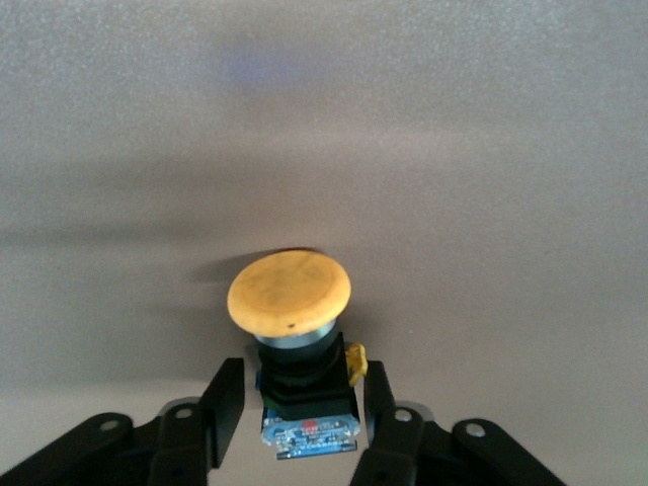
Width-wise, the small orange-capped push-button comes in at 37 millimetres.
By my estimate, the small orange-capped push-button is 119 millimetres from the camera.
